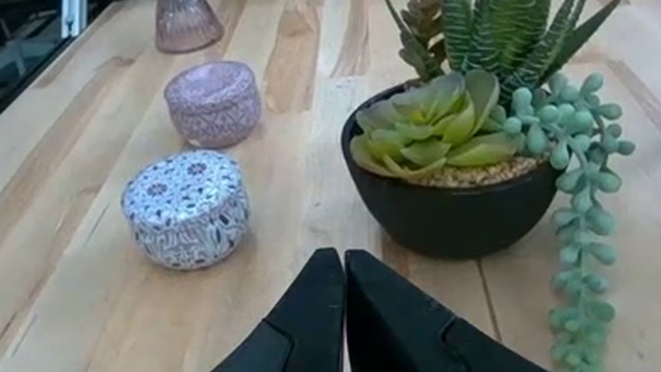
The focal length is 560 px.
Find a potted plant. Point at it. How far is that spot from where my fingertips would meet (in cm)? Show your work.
Where the fingertips would meet: at (354, 281), depth ≈ 10.9 cm
Potted plant: at (485, 135), depth ≈ 22.3 cm
Forward = object depth − fingertip depth = 22.3 − 10.9 = 11.4 cm
Right of the fingertips ≈ 6.4 cm
Down from the fingertips ≈ -3.9 cm
Straight-line distance = √(forward² + right² + down²) = √(11.4² + 6.4² + (-3.9)²) = 13.6 cm
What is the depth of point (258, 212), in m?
0.316
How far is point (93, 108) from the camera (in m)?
0.458
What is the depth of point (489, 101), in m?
0.223
